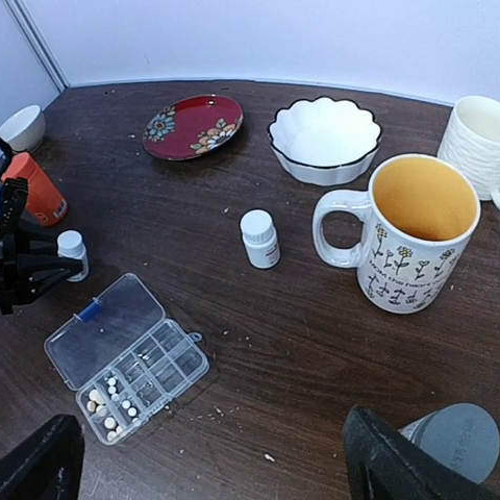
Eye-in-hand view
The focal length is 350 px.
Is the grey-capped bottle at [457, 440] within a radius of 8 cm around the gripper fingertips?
no
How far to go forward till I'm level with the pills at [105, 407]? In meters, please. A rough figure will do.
Around 0.16 m to go.
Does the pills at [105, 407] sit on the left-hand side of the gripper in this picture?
yes
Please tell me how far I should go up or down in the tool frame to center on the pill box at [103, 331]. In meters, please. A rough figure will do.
The gripper should go 0.14 m down.
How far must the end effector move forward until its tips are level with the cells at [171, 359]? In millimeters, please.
Approx. 189 mm.
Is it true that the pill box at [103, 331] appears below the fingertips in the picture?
No.
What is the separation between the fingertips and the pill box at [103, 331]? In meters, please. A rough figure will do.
0.29 m, roughly.
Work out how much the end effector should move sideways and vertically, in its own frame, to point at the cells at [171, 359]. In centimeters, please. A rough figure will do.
In the gripper's frame, pointing the fingers straight at the cells at [171, 359] calls for a shift of 4 cm to the left and 14 cm down.
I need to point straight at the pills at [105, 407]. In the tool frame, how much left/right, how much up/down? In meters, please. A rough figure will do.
Move the gripper 0.10 m to the left and 0.18 m down.
